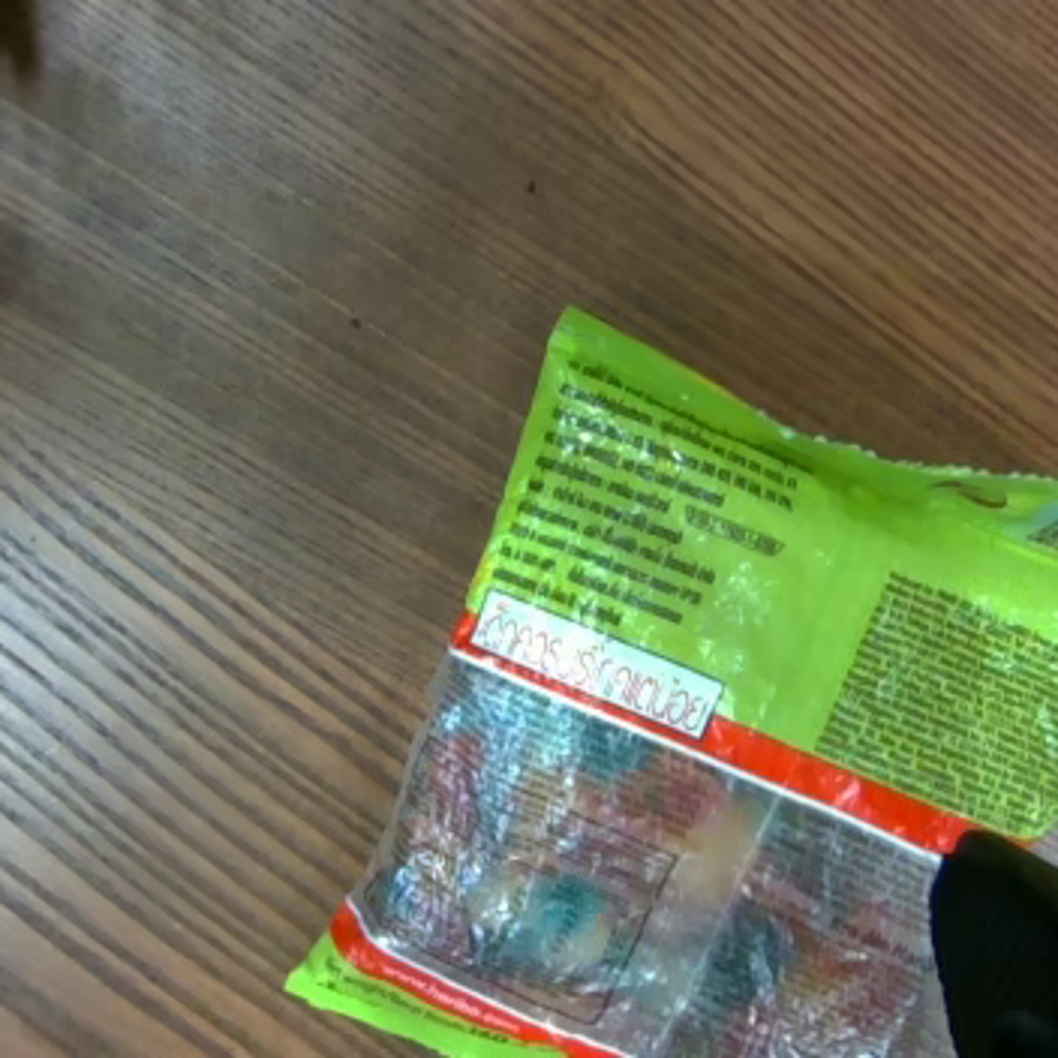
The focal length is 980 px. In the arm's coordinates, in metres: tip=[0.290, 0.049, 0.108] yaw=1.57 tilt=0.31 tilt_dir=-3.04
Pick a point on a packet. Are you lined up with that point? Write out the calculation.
Packet: pixel (807, 656)
Where the gripper would land: (467, 635)
Offset right in the picture ≈ 0.065 m
Offset up in the picture ≈ 0.000 m
Picture right, in the arm's axes = (cos(yaw), sin(yaw)) = (cos(1.57), sin(1.57)) = (0.001, 1.000)
Picture up, in the arm's axes = (-sin(yaw), cos(yaw)) = (-1.000, 0.001)
Move = offset right × picture right + offset up × picture up = 0.065 × (0.001, 1.000) + 0.000 × (-1.000, 0.001) = (0.000, 0.065) m
Goal = tip + move = (0.290, 0.049) + (0.000, 0.065) = (0.290, 0.114) m
Length of the move = √(0.000² + 0.065²) = 0.065 m
Lined up (within 0.02 m)? 0.065 ≥ 0.02, so no
